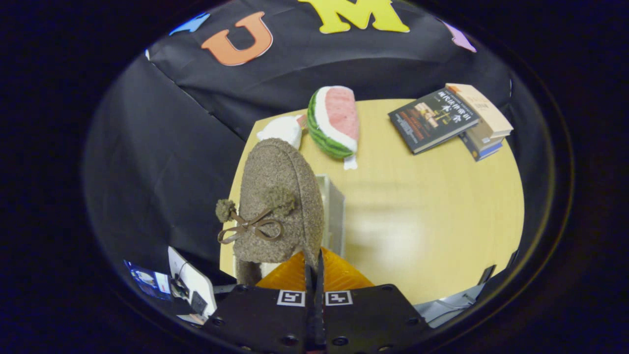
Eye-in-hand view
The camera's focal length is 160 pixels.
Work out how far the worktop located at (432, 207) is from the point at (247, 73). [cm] I get 91.2 centimeters.
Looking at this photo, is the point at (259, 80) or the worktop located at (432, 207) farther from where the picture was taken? The more distant is the point at (259, 80).
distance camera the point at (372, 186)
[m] 0.413 meters, roughly.
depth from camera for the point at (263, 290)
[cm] The point at (263, 290) sits about 6.0 centimeters away.
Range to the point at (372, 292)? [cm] Maybe 5.8 centimeters.
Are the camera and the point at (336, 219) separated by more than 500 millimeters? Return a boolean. false
